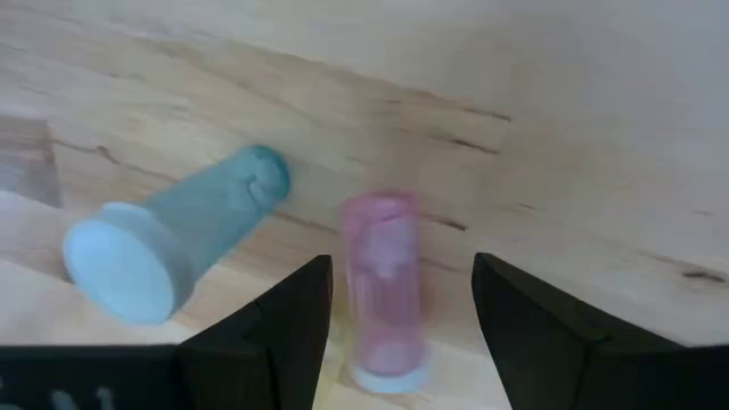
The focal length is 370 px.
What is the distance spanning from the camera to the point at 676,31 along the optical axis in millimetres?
83

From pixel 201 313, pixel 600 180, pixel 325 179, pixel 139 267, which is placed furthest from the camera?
pixel 201 313

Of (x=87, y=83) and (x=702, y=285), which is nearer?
(x=702, y=285)

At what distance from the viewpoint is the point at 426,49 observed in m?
0.10

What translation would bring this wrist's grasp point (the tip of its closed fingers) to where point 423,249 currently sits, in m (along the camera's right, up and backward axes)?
(0.007, 0.005, -0.015)

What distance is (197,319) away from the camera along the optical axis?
169mm

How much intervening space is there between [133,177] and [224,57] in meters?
0.07

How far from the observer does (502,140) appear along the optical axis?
0.337ft

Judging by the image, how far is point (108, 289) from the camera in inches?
2.81

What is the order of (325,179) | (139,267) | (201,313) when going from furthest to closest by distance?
1. (201,313)
2. (325,179)
3. (139,267)

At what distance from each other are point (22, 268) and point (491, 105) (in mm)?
236

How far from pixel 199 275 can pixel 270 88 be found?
0.06 m

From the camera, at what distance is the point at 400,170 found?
0.11m

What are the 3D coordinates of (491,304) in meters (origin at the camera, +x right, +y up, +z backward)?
(0.030, -0.024, -0.092)

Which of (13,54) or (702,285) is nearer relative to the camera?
(702,285)

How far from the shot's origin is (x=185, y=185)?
92 mm

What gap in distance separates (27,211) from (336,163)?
0.15 metres

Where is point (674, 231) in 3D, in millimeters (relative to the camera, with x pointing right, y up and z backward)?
(84, -6, -101)

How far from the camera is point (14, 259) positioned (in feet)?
0.61

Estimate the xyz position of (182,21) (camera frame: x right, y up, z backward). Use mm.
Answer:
(-57, 57, -112)

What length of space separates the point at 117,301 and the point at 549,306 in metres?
0.08

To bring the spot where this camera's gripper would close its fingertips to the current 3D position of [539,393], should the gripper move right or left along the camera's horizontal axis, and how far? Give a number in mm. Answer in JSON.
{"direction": "right", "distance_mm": 23}

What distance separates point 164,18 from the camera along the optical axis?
11.3 cm

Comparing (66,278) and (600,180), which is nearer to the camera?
(600,180)

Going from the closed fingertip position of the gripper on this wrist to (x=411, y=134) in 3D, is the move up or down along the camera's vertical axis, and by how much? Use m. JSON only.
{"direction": "up", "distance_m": 0.040}

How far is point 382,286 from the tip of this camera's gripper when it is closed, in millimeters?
16

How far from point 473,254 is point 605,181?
0.140ft
